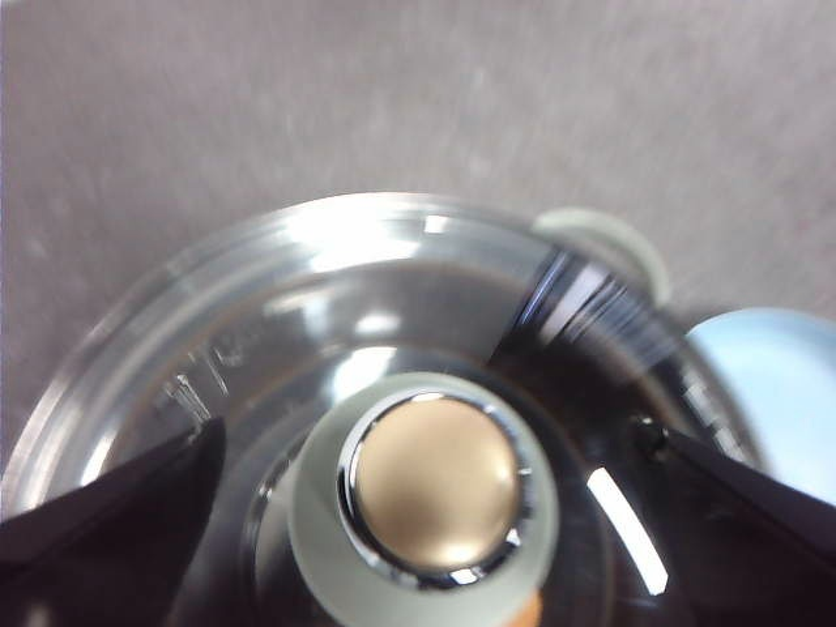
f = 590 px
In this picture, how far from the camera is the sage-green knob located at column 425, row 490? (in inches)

Around 5.5 inches

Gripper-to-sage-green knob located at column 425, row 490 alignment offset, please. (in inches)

0.0 inches to the left, 0.6 inches down

